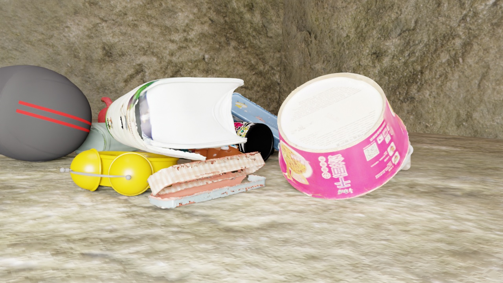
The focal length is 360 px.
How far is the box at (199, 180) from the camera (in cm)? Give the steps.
Edge pixels: (150, 189), (265, 163)
Actual size ≈ 14.9 cm
Size in pixels = √((265 - 150)² + (189 - 163)²) = 118 px
Depth = focal length × actual size / size in pixels = 360 × 14.9 / 118 = 45.5 cm
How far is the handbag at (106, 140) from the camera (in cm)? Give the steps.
Edge pixels: (75, 152), (138, 149)
Actual size ≈ 13.8 cm
Size in pixels = √((138 - 75)² + (152 - 149)²) = 63 px
Depth = focal length × actual size / size in pixels = 360 × 13.8 / 63 = 78.9 cm
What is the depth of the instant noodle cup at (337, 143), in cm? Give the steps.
Edge pixels: (279, 149), (413, 149)
Actual size ≈ 17.8 cm
Size in pixels = 413 - 279 = 134 px
Depth = focal length × actual size / size in pixels = 360 × 17.8 / 134 = 47.8 cm
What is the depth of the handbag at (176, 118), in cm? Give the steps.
Edge pixels: (105, 119), (233, 119)
Actual size ≈ 16.7 cm
Size in pixels = 233 - 105 = 128 px
Depth = focal length × actual size / size in pixels = 360 × 16.7 / 128 = 47.0 cm
